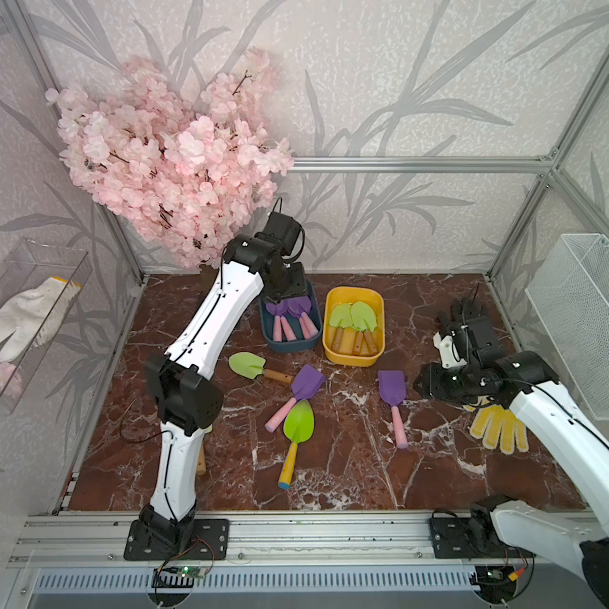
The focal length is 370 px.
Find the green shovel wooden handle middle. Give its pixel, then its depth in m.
(356, 310), 1.118 m
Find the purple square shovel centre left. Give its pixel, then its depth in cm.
(279, 311), 111.4 cm
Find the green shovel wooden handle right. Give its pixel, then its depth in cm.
(368, 313), 111.2 cm
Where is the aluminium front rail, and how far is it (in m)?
(38, 541), 0.764 m
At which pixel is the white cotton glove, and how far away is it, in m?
(32, 314), 0.711 m
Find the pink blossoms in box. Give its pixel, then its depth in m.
(6, 381), 0.569 m
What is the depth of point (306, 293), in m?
0.760
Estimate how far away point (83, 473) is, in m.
0.841
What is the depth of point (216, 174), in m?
0.705
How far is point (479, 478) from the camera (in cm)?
83.3
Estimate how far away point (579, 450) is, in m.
0.447
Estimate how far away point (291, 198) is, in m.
1.066
